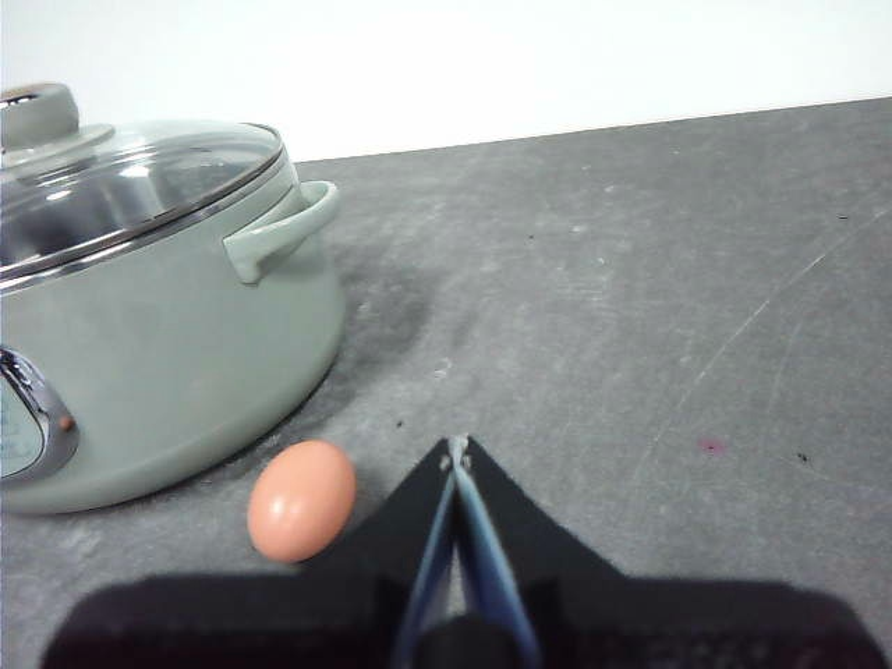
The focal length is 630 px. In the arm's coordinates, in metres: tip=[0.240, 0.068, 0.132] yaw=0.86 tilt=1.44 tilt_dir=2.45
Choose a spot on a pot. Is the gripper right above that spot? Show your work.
Pot: pixel (155, 336)
Where the gripper would land: below the picture
Offset right in the picture ≈ -0.139 m
Offset up in the picture ≈ 0.142 m
Picture right, in the arm's axes = (cos(yaw), sin(yaw)) = (cos(0.86), sin(0.86)) = (0.652, 0.758)
Picture up, in the arm's axes = (-sin(yaw), cos(yaw)) = (-0.758, 0.652)
Move = offset right × picture right + offset up × picture up = -0.139 × (0.652, 0.758) + 0.142 × (-0.758, 0.652) = (-0.198, -0.013) m
New position = tip + move = (0.240, 0.068) + (-0.198, -0.013) = (0.042, 0.055) m
Distance to move = √((-0.198)² + (-0.013)²) = 0.198 m
Lined up (within 0.02 m)? 0.198 ≥ 0.02, so no
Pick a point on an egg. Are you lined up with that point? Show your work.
Egg: pixel (300, 499)
Where the gripper would land: below the picture
Offset right in the picture ≈ -0.080 m
Offset up in the picture ≈ 0.097 m
Picture right, in the arm's axes = (cos(yaw), sin(yaw)) = (cos(0.86), sin(0.86)) = (0.652, 0.758)
Picture up, in the arm's axes = (-sin(yaw), cos(yaw)) = (-0.758, 0.652)
Move = offset right × picture right + offset up × picture up = -0.080 × (0.652, 0.758) + 0.097 × (-0.758, 0.652) = (-0.126, 0.003) m
New position = tip + move = (0.240, 0.068) + (-0.126, 0.003) = (0.114, 0.071) m
Distance to move = √((-0.126)² + 0.003²) = 0.126 m
Lined up (within 0.02 m)? 0.126 ≥ 0.02, so no
